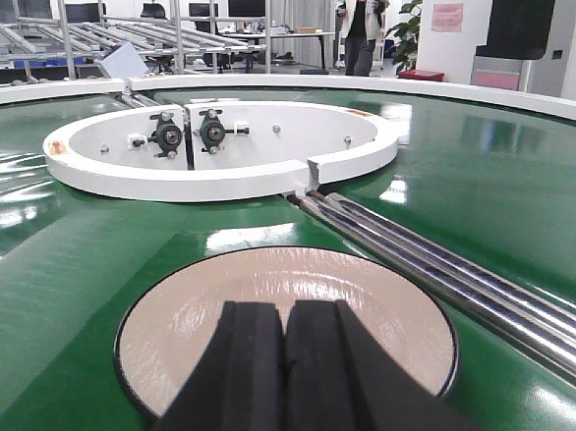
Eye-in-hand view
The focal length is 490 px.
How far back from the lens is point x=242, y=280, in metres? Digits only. 0.394
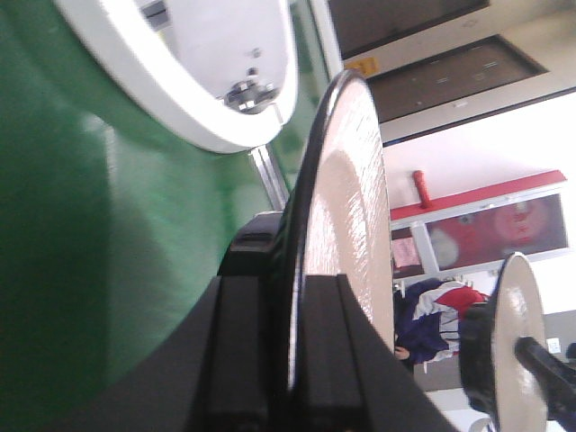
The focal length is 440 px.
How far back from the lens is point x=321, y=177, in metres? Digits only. 0.181
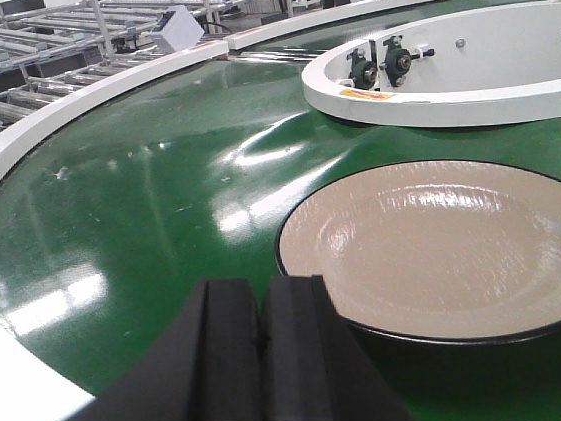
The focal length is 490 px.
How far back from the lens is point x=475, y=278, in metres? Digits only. 0.330
